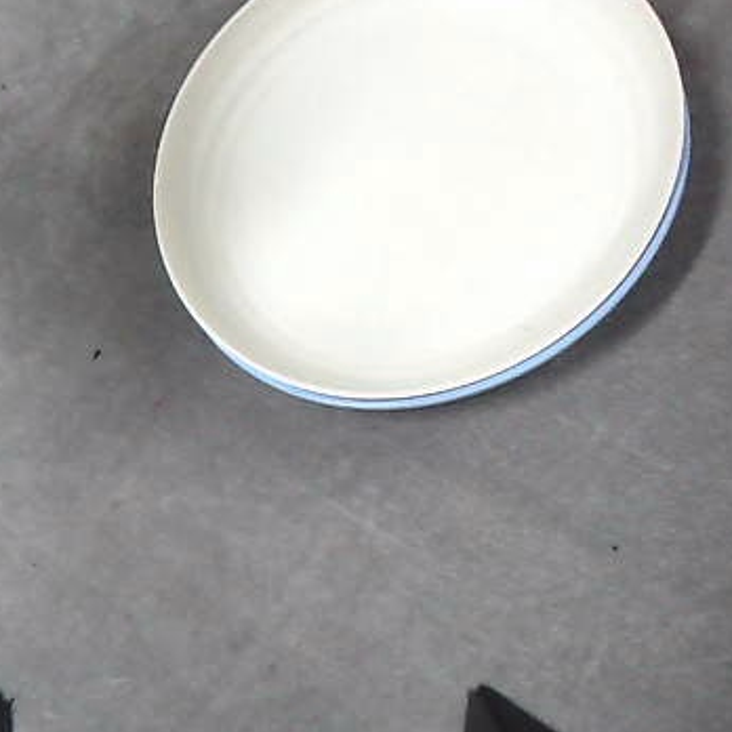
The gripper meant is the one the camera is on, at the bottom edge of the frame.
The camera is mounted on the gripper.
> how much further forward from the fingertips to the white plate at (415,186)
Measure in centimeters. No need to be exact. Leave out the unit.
30
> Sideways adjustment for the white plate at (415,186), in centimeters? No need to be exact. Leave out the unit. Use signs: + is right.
7
